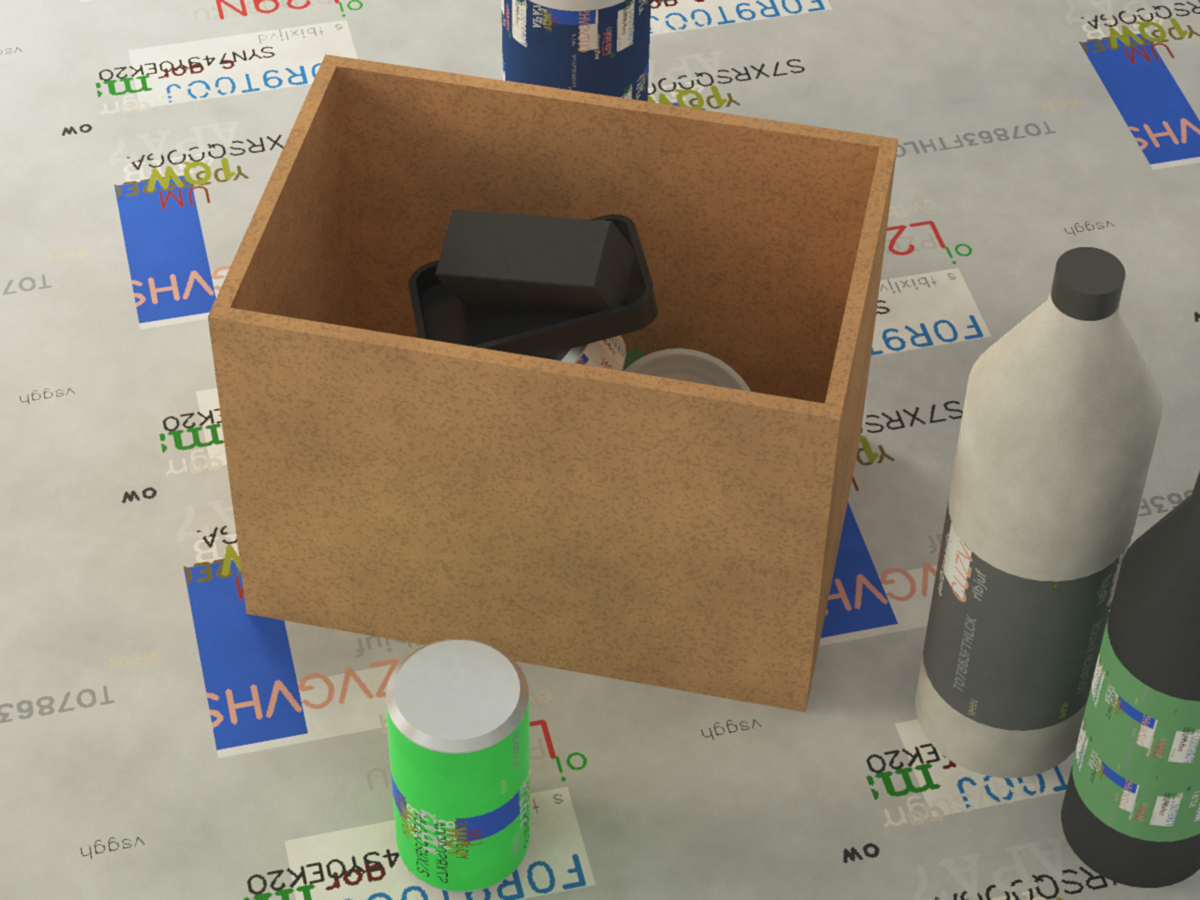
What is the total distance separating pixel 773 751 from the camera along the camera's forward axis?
1352 millimetres

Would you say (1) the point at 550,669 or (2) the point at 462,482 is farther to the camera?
(1) the point at 550,669

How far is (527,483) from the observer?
128.5 centimetres

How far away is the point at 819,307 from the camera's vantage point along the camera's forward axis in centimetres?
142.5

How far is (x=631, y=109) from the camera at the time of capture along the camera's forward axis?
4.440 feet

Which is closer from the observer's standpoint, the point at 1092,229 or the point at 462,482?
the point at 462,482

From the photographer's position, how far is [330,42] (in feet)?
5.691

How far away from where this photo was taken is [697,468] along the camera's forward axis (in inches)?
49.27

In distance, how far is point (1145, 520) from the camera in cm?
146.2

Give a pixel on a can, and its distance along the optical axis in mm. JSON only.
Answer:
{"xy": [460, 763], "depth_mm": 1210}

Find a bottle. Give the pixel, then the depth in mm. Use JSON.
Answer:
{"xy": [1037, 526], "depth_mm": 1203}

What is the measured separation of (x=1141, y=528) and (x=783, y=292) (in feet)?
0.784

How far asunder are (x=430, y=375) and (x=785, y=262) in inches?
9.83

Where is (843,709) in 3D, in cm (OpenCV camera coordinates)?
(12.6, 13.4, 137.1)

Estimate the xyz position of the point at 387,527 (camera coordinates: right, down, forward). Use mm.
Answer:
(-107, 39, 1331)

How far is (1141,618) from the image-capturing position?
1174mm

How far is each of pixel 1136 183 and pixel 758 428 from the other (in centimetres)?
52.5

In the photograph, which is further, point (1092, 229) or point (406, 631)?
point (1092, 229)

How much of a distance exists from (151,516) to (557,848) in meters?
0.311
